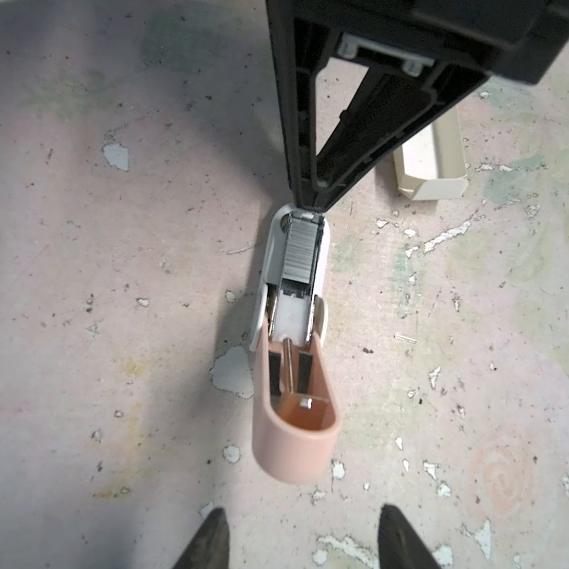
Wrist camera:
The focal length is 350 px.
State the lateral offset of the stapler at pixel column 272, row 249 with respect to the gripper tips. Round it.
left 1 cm
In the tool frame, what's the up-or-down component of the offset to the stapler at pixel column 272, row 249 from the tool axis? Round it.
up 4 cm
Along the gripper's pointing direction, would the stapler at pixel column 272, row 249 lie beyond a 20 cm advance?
no
